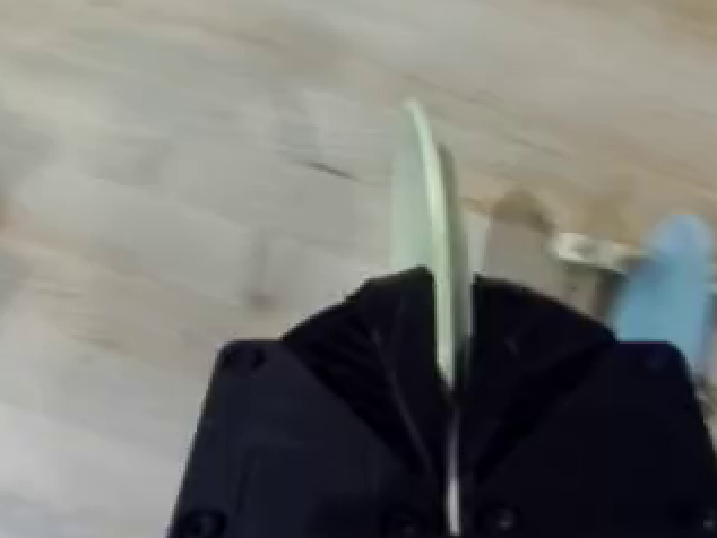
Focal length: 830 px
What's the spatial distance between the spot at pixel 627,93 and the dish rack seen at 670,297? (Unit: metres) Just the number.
0.140
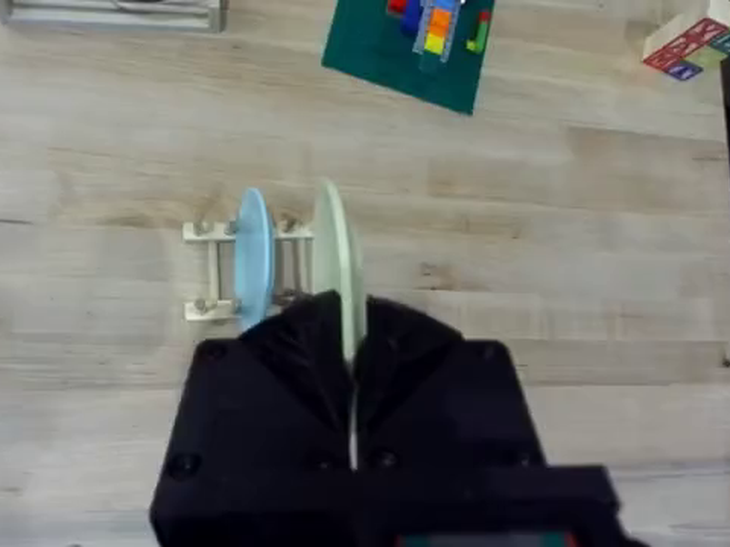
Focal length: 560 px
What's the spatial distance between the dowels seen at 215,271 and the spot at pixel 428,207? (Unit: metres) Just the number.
0.212
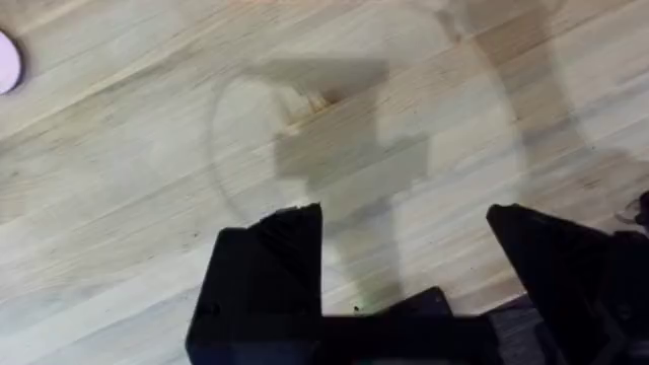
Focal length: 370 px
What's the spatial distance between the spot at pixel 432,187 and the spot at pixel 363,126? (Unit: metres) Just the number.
0.124
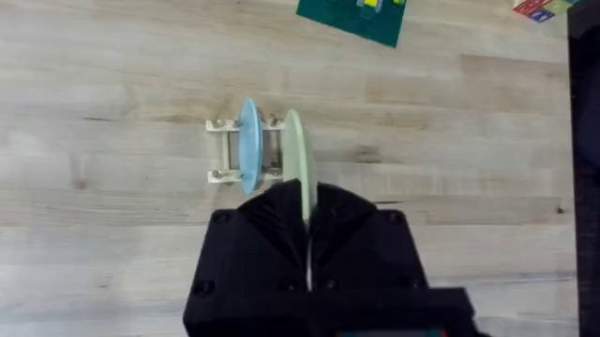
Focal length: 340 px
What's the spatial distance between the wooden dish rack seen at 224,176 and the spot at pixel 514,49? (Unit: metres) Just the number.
0.516
